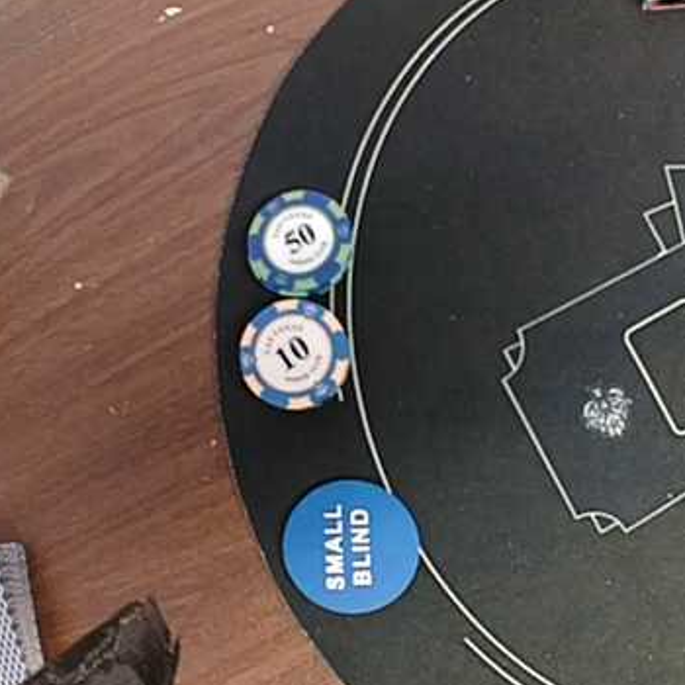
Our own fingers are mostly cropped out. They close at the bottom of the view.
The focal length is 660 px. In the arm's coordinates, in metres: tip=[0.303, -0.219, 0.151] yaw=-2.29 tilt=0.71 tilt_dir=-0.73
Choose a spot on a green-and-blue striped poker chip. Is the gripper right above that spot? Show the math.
Green-and-blue striped poker chip: pixel (302, 243)
Where the gripper would land: (434, 567)
Error right in the picture ≈ -0.050 m
Error up in the picture ≈ 0.117 m
Picture right, in the arm's axes = (cos(yaw), sin(yaw)) = (cos(-2.29), sin(-2.29)) = (-0.659, -0.752)
Picture up, in the arm's axes = (-sin(yaw), cos(yaw)) = (0.752, -0.659)
Move = error right · picture right + error up · picture up = -0.050 · (-0.659, -0.752) + 0.117 · (0.752, -0.659) = (0.121, -0.040) m
Target = tip + move = (0.303, -0.219) + (0.121, -0.040) = (0.424, -0.259) m
Length of the move = √(0.121² + (-0.040)²) = 0.127 m
Lined up (within 0.02 m)? 0.127 ≥ 0.02, so no
